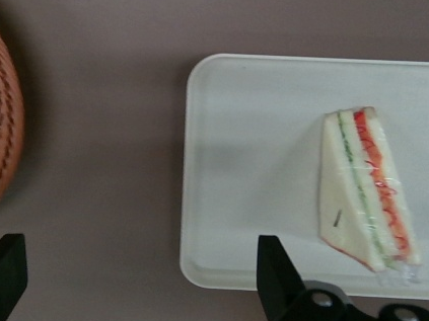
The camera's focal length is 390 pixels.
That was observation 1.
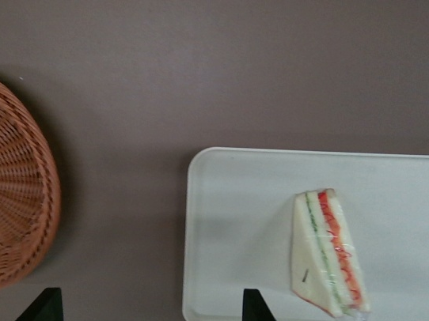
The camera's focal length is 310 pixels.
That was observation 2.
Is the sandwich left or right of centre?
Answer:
right
